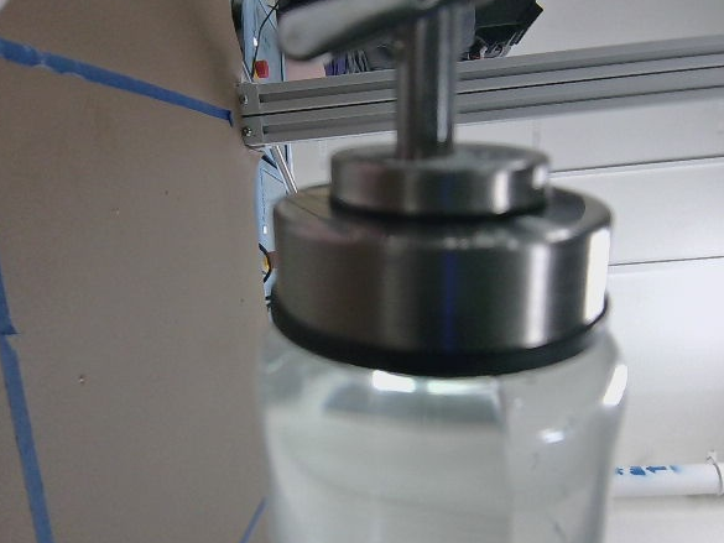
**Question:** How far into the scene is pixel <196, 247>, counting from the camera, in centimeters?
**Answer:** 47.7

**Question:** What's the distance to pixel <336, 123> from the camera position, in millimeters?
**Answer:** 592

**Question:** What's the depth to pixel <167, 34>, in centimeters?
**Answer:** 45.5

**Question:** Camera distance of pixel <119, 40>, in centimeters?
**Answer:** 38.0

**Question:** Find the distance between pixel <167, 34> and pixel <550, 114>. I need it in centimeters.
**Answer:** 36.3

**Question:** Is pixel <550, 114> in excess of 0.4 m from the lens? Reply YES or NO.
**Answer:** YES

